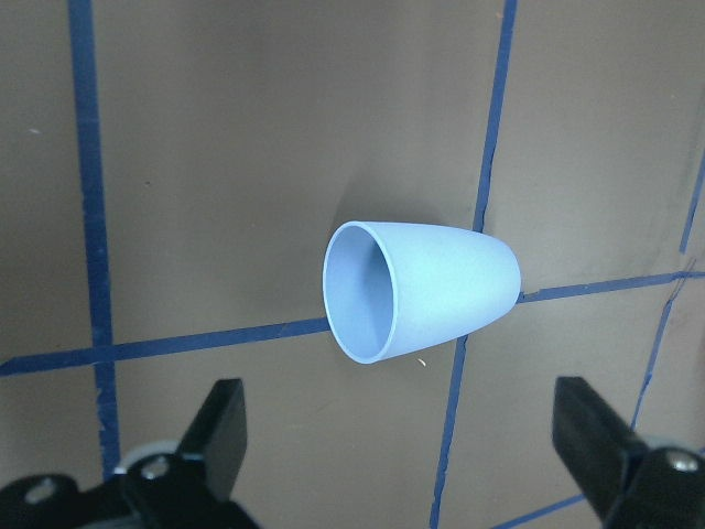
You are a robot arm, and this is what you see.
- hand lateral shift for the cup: Right: 11 millimeters
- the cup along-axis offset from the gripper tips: 108 millimeters
